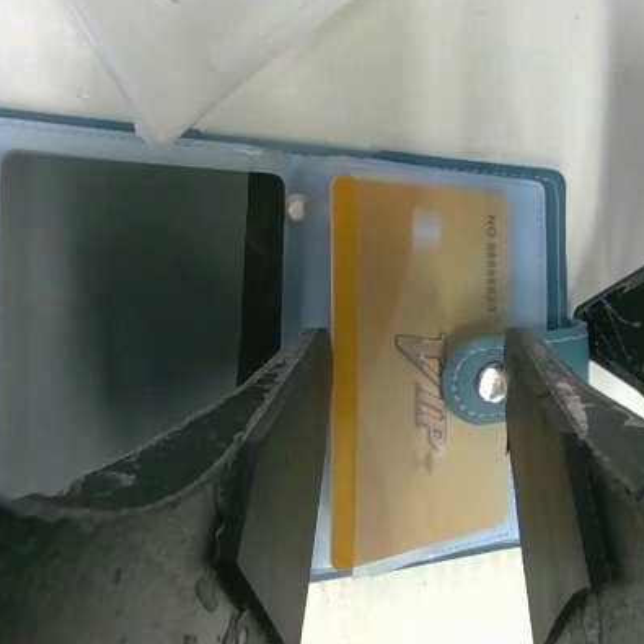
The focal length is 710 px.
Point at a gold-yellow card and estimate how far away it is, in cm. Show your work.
Position in the image: (423, 279)
Edge pixels: (420, 186), (420, 546)
Size in pixels = 546 - 186 = 360 px
True size ≈ 8.3 cm
Distance from the camera = focal length × true size / size in pixels = 710 × 8.3 / 360 = 16.4 cm
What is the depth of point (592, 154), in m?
0.207
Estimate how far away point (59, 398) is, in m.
0.135
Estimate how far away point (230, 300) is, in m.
0.151
